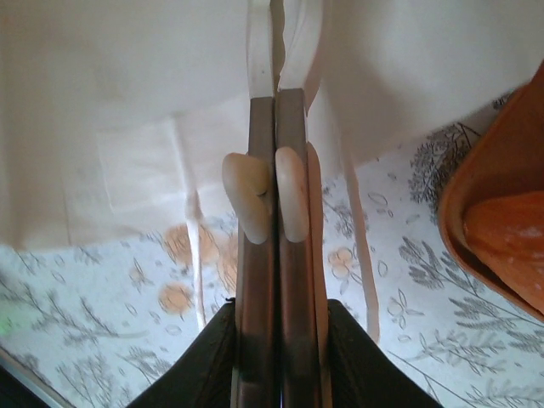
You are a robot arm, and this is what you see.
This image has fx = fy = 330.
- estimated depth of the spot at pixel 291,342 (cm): 8
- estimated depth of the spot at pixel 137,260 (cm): 21
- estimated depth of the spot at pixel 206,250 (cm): 20
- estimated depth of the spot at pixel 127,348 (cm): 22
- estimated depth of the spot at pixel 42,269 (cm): 22
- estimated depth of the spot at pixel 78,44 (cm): 20
